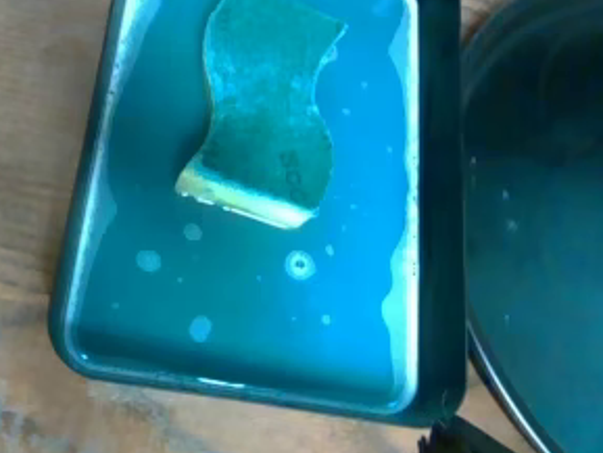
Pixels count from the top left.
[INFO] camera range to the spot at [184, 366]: 12.0in
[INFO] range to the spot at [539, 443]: 14.0in
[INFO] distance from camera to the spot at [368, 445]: 13.2in
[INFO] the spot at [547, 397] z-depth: 14.7in
